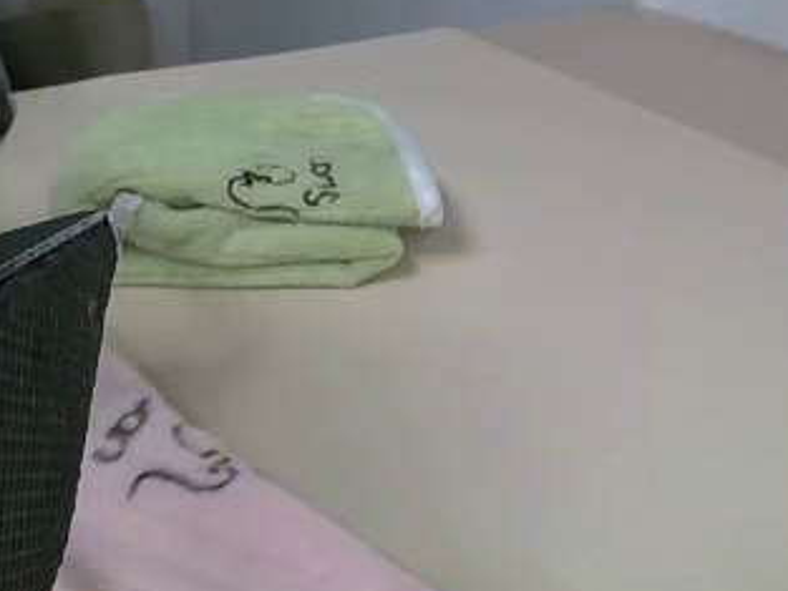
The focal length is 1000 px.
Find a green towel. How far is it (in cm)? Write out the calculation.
Location: (260, 192)
Edge pixels: (59, 191), (439, 191)
Apparent size = 439 - 59 = 380 px
True size ≈ 16.8 cm
Depth = focal length * true size / apparent size = 1000 * 16.8 / 380 = 44.2 cm
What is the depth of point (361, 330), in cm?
40.4
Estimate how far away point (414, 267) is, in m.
0.452
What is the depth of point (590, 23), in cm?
83.5
